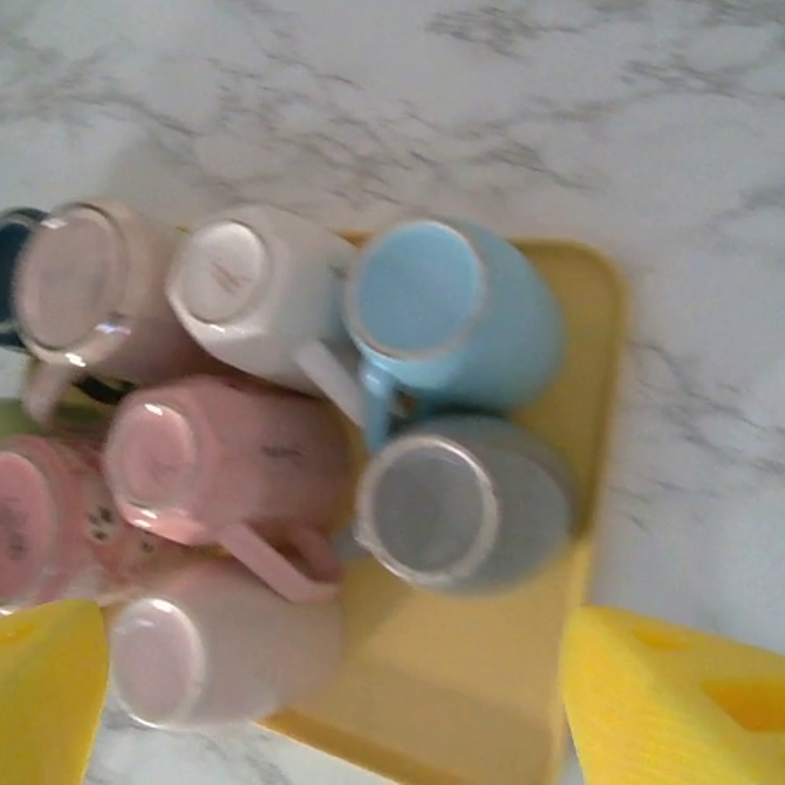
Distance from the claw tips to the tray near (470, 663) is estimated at 26.4cm.
